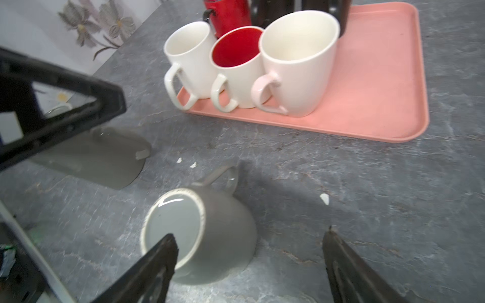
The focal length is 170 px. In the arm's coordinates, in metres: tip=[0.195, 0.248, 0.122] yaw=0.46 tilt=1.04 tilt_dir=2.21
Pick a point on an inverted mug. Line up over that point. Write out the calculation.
Inverted mug: pixel (205, 225)
Where the gripper would land: (278, 249)
Gap right in the picture ≈ -0.035 m
Gap up in the picture ≈ 0.012 m
Picture right, in the arm's axes = (cos(yaw), sin(yaw)) = (cos(0.46), sin(0.46)) = (0.896, 0.444)
Picture up, in the arm's axes = (-sin(yaw), cos(yaw)) = (-0.444, 0.896)
Move = gap right × picture right + gap up × picture up = -0.035 × (0.896, 0.444) + 0.012 × (-0.444, 0.896) = (-0.037, -0.005) m
Goal = tip + move = (0.195, 0.248) + (-0.037, -0.005) = (0.158, 0.243) m
Distance to move = √((-0.037)² + (-0.005)²) = 0.037 m
Lined up already (within 0.02 m)? 0.037 ≥ 0.02, so no
